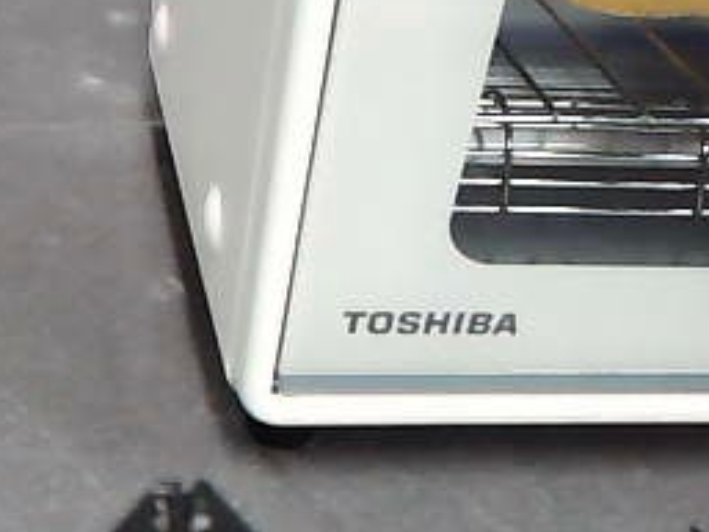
Distance of pixel (376, 409) from the lens? Measure in millimeters. Number only.
291
depth from camera for pixel (144, 379)
Measure in millimeters. Number only.
332
So how far away from us is pixel (263, 489) in this picture? Measure in millimeters. Number only.
305
How far off is pixel (376, 409) from pixel (263, 489)? Measure in millimeters. Number only.
38
